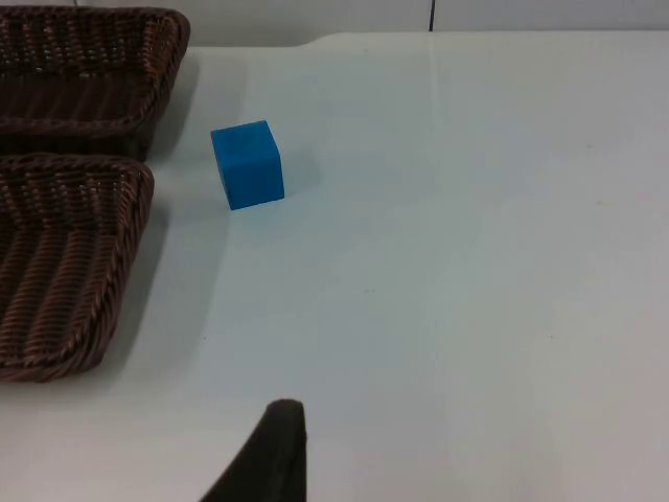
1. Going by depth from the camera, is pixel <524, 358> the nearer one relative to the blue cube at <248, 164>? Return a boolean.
True
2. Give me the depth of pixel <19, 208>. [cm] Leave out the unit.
51.4
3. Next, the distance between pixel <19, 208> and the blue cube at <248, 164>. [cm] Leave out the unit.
18.6
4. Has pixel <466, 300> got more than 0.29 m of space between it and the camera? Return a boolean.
True
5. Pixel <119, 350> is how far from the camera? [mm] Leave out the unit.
458
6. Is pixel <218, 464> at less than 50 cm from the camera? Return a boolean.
True
